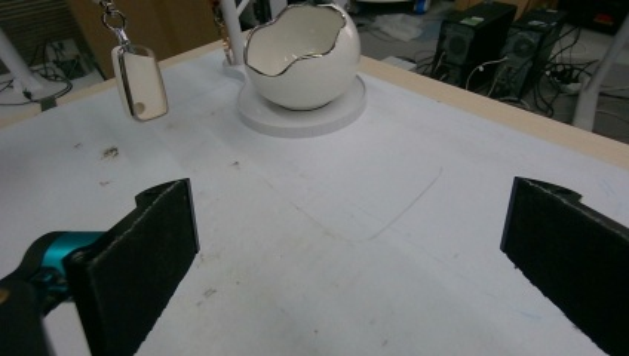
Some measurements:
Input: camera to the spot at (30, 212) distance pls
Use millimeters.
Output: 309 millimeters
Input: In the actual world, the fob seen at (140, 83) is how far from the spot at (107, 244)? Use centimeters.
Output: 27.2 centimeters
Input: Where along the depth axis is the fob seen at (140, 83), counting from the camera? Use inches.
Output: 11.3 inches
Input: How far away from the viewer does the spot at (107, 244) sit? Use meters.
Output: 0.061 meters
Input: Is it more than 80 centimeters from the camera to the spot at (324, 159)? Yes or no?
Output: No
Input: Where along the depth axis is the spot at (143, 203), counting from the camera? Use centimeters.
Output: 7.7 centimeters
